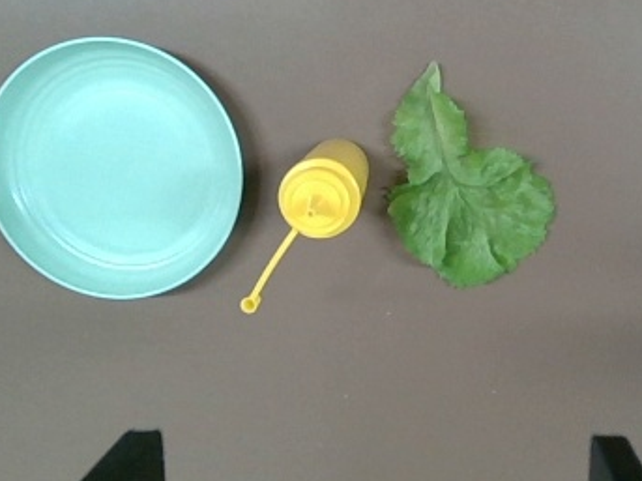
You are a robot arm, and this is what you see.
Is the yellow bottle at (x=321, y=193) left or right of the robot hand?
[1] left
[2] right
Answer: [1] left
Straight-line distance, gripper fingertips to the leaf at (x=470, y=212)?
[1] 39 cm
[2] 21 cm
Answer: [1] 39 cm
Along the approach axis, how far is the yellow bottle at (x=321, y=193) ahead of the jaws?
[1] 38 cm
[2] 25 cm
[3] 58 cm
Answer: [2] 25 cm
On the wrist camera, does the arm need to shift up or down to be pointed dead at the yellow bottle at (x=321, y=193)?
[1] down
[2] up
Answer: [2] up
